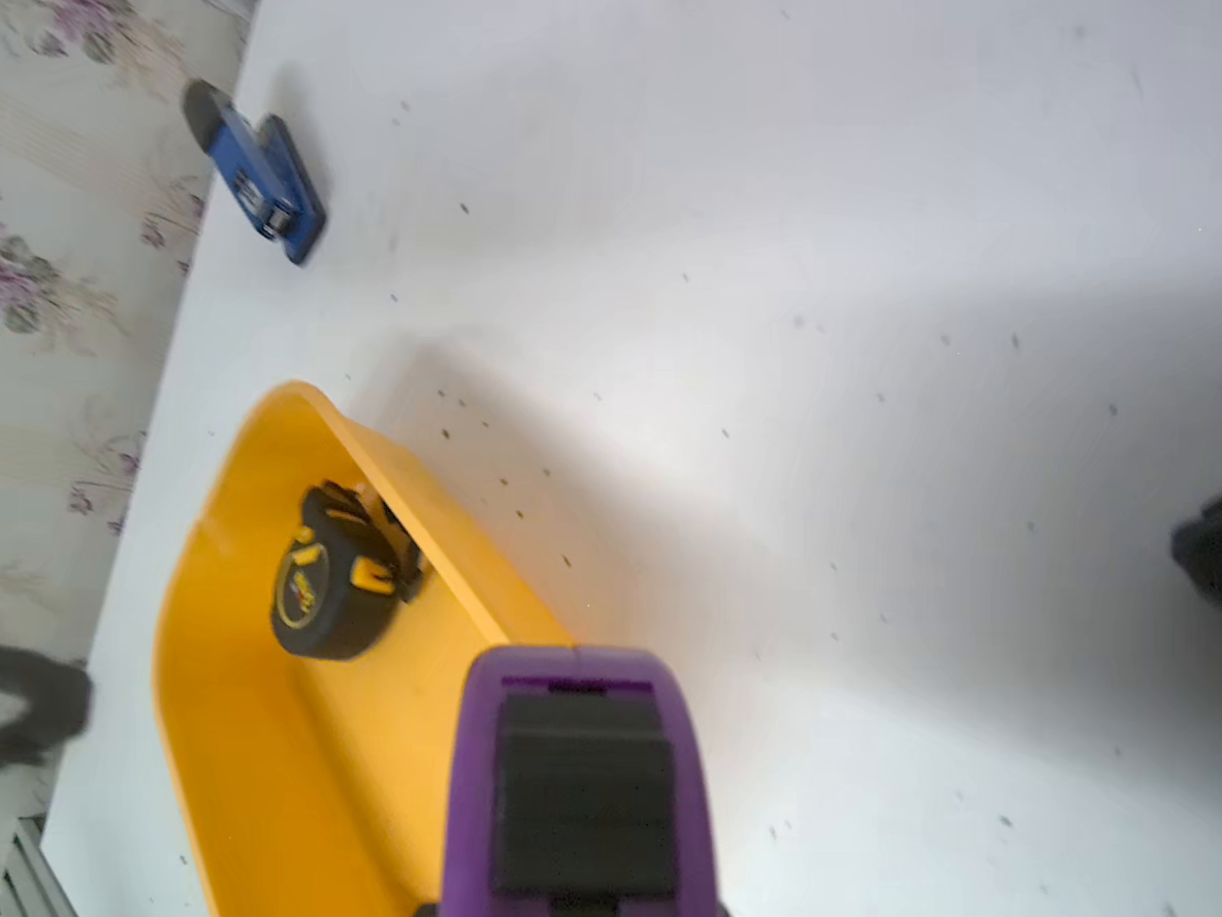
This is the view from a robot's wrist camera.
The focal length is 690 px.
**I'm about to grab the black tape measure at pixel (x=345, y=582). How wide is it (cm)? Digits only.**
6.3

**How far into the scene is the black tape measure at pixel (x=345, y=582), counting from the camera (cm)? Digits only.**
30.0

